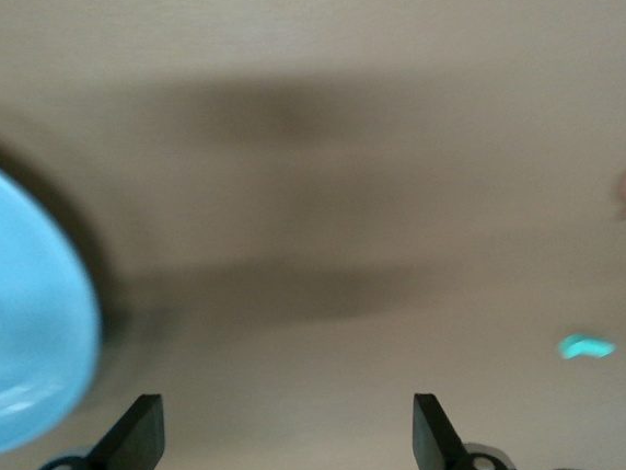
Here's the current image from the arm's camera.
1. how far apart pixel <333, 264> and the blue plate at <23, 337>
No need to be exact. Spell it out.
seventeen centimetres
2. what depth is the blue plate at <23, 337> at
No need to be exact. Spell it out.
twenty-three centimetres
3. Is distance camera to pixel <545, 194> smaller than 50 centimetres? Reply YES or NO.
YES
4. which of pixel <465, 410> and pixel <224, 61> does the camera see from farther away
pixel <465, 410>
5. What's the camera depth reading for pixel <12, 294>? No need to be exact. Spell it out.
twenty-two centimetres
6. Hey, which is nearer the camera, pixel <333, 264> or pixel <87, 60>?
pixel <87, 60>
7. Does the gap between the lens and pixel <212, 356> exceed 10 centimetres? Reply YES or NO.
YES
8. dist pixel <87, 60> to pixel <545, 194>? No need to be exact. Spell it out.
twenty-four centimetres
